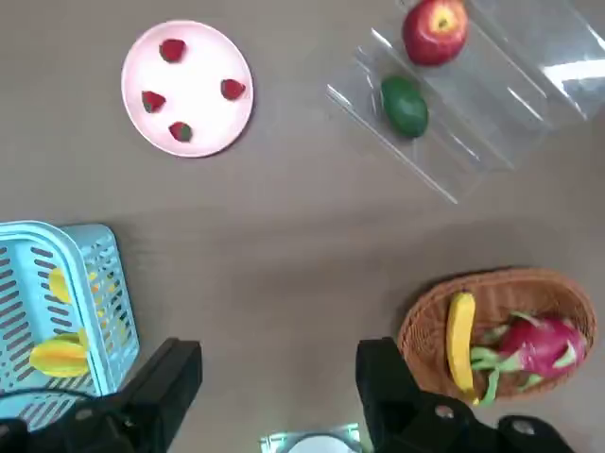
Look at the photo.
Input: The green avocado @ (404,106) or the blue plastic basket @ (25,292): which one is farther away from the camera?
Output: the blue plastic basket
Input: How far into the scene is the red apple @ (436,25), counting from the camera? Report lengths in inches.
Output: It's about 16.7 in away.
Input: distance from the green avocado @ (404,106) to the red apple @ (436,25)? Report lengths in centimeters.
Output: Somewhere around 11.3 cm.
